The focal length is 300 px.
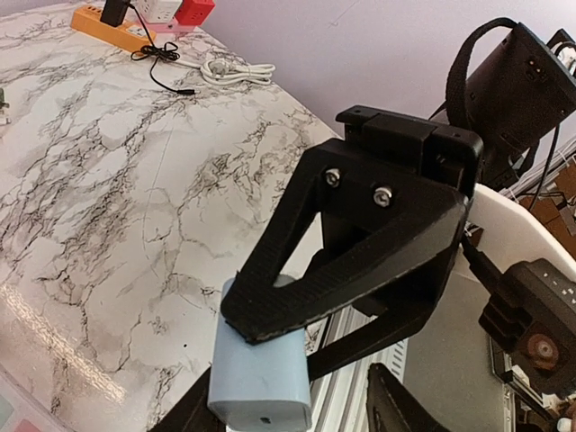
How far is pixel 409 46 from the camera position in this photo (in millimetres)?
519

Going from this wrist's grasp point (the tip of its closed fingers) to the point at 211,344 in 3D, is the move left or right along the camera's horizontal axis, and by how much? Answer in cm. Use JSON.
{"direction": "left", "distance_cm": 7.4}

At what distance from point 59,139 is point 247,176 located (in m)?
0.24

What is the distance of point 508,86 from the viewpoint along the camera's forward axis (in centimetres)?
11.8

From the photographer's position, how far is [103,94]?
323 millimetres

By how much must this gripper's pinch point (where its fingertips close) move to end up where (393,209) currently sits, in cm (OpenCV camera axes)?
(3.2, -5.7, 0.4)

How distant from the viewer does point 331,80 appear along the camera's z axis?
0.61 metres

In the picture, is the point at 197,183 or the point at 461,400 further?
the point at 461,400

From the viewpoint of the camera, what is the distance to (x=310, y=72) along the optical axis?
0.62 meters

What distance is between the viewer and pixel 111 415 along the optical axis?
167 mm

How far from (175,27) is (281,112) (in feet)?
0.94

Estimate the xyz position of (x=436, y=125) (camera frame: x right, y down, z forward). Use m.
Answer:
(0.056, -0.038, 0.106)

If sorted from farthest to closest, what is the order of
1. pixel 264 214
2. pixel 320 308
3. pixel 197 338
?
pixel 264 214 → pixel 197 338 → pixel 320 308

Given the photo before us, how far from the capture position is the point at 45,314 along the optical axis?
176 mm

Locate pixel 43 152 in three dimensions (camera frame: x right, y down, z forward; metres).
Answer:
(-0.260, -0.072, 0.238)

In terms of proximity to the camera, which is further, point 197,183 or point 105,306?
point 197,183

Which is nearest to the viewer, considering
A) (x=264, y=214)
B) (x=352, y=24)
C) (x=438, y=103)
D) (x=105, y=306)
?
(x=105, y=306)

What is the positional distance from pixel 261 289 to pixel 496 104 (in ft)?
0.49

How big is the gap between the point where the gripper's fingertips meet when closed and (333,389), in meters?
0.24

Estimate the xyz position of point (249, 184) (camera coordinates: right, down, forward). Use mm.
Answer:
(-57, -50, 394)

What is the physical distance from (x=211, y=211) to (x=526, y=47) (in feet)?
1.04

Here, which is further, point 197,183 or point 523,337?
point 197,183

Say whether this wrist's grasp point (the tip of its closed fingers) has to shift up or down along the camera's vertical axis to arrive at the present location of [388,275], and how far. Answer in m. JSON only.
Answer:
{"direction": "up", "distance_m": 0.037}

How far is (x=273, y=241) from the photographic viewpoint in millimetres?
95

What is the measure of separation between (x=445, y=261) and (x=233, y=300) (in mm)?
85

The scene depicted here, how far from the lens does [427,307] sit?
0.418ft

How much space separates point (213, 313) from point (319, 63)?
559mm
